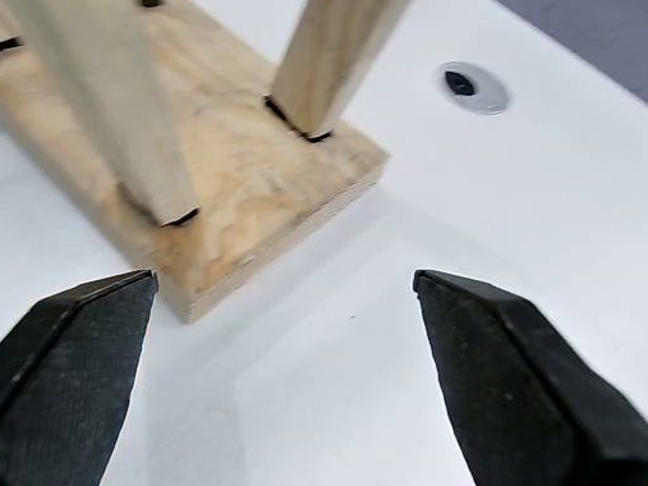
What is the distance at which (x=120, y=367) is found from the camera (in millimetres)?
80

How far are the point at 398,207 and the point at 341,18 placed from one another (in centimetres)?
10.7

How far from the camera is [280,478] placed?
14.3cm

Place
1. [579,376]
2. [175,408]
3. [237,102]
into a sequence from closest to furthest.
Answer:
[579,376], [175,408], [237,102]

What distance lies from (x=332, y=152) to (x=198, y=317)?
10.9 centimetres

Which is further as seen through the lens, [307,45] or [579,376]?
[307,45]

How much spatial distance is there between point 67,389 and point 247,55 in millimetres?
220

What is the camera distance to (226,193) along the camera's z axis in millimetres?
179

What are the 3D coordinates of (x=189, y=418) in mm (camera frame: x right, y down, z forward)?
(-53, 69, 146)

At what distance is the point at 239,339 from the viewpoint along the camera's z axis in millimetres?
168

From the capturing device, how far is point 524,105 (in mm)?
315

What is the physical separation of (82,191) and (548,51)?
1.282ft

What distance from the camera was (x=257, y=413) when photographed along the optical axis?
0.153m

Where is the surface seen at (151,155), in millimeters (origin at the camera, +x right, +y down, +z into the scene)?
(-55, -28, 121)

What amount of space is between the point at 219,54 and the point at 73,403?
0.216m

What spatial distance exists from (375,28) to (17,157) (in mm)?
182

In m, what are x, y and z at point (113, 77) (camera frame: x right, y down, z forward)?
(-0.050, -0.040, 0.091)

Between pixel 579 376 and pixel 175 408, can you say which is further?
pixel 175 408

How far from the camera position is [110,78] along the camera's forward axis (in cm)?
9.0

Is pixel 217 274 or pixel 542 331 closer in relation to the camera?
pixel 542 331

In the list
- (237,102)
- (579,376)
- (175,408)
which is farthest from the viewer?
(237,102)

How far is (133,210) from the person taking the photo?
0.161 m

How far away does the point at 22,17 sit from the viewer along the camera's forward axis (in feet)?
0.252
